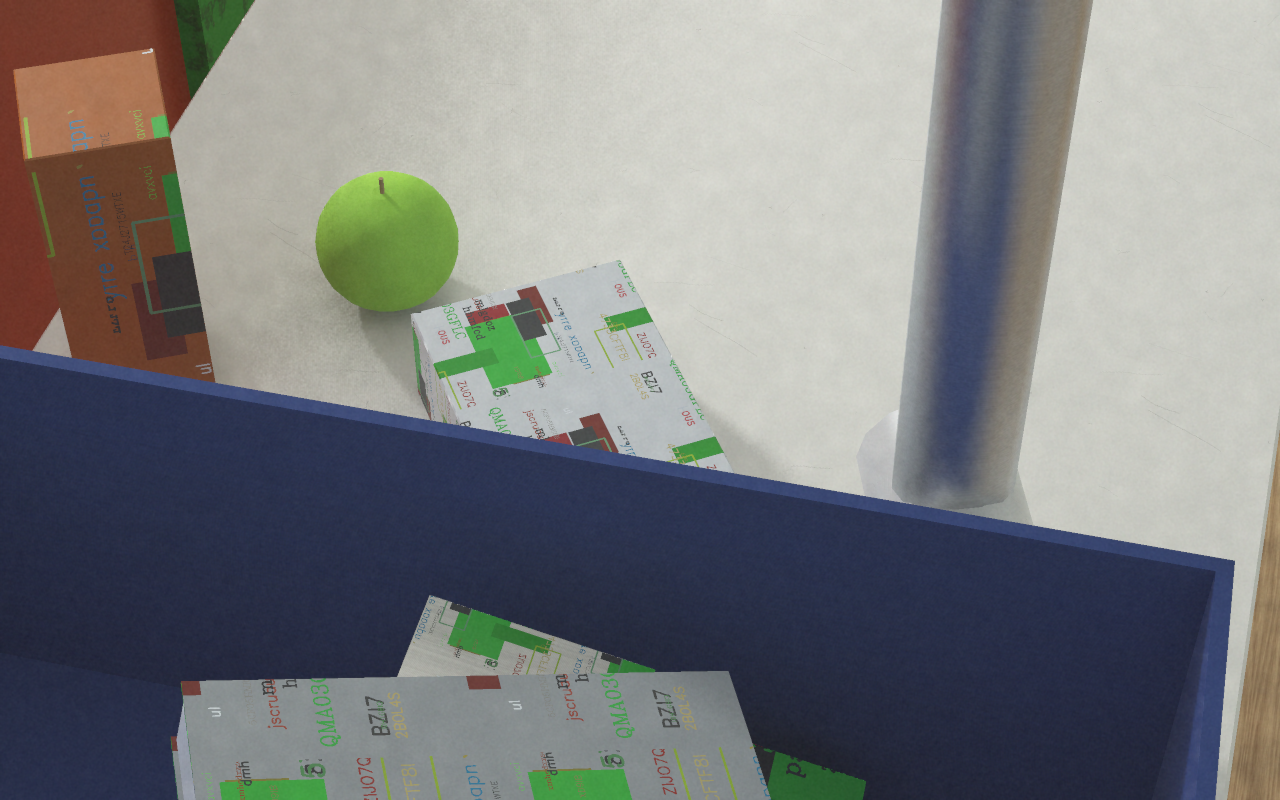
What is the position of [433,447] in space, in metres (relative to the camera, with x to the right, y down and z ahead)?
(-0.084, 0.019, 0.991)

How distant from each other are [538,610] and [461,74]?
1.712 ft

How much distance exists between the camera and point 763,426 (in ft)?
4.217

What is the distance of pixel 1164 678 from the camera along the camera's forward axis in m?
0.991

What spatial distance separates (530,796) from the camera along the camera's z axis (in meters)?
0.889

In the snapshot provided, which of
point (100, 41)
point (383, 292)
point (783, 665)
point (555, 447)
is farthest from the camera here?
point (100, 41)

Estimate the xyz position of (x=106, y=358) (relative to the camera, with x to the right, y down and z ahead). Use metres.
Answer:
(-0.273, -0.021, 1.243)

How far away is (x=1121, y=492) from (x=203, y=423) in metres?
0.496

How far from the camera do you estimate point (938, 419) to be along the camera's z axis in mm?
1043

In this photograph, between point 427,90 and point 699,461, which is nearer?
point 699,461

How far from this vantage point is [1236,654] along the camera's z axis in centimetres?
118.4

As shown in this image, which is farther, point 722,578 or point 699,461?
point 699,461

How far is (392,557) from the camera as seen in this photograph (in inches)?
41.37

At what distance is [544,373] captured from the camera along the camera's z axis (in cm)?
122.8

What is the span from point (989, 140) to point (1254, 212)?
1.721 feet

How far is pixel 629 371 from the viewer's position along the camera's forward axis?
1229mm

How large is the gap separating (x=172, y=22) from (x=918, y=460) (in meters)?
1.361
